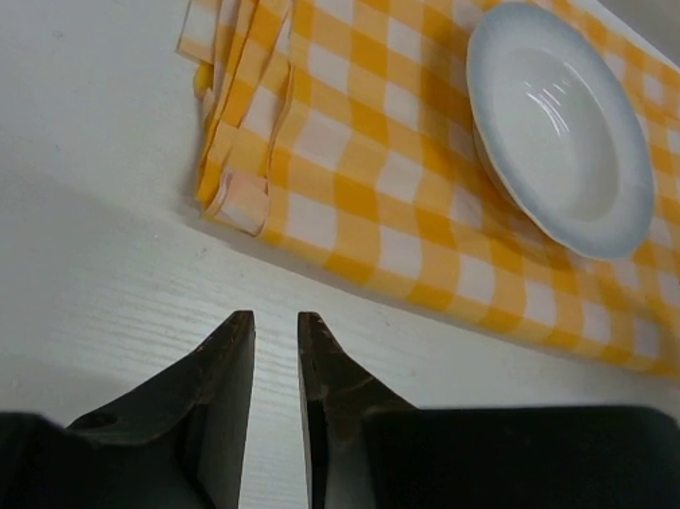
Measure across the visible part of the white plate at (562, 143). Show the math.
Physical size: about 17.5 cm
Edge pixels: (487, 14), (627, 253)
Size in the image = sqrt((627 - 487)^2 + (253 - 14)^2) = 277 px
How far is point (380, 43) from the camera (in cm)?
31.0
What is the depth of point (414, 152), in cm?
29.6
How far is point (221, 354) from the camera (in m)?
0.110
